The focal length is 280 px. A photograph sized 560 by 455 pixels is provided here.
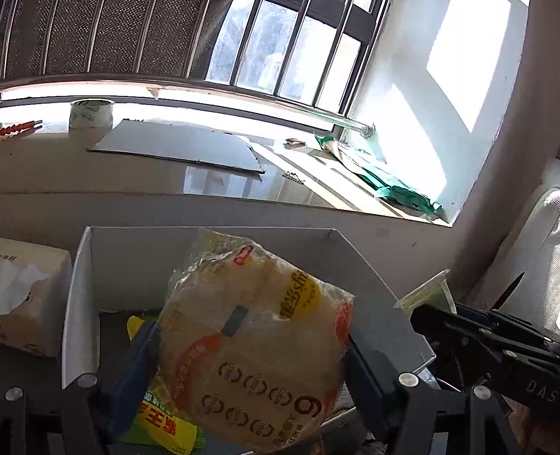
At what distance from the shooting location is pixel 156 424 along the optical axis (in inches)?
6.36

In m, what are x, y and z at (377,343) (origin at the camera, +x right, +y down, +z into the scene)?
(0.111, 0.125, 0.276)

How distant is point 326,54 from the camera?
70.5 centimetres

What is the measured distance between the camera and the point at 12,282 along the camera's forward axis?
0.516ft

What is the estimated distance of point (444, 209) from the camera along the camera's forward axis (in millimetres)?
651

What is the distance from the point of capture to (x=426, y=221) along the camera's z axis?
56.9 cm

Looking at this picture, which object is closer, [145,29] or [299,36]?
[145,29]

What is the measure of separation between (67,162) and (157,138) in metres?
0.177

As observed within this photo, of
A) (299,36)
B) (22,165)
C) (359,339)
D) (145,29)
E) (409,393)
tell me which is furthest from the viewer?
(299,36)

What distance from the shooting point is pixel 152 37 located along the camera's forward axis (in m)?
0.509

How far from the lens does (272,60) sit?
0.666 metres

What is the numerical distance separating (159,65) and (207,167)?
0.398m

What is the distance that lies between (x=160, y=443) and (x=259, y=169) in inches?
15.43

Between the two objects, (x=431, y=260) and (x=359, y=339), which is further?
(x=431, y=260)

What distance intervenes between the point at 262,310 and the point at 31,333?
0.228m

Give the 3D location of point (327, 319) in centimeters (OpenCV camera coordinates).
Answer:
(1.8, 3.4, 9.9)

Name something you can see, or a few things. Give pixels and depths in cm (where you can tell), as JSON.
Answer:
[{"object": "cardboard sheet", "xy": [181, 145], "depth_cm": 44.0}, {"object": "white box", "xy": [76, 298], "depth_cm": 15.5}, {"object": "tape roll", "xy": [89, 114], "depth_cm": 40.9}, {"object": "round yellow-orange snack bag", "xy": [253, 352], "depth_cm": 9.0}, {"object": "tissue box", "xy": [3, 298]}]

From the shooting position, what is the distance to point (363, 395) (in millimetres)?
79
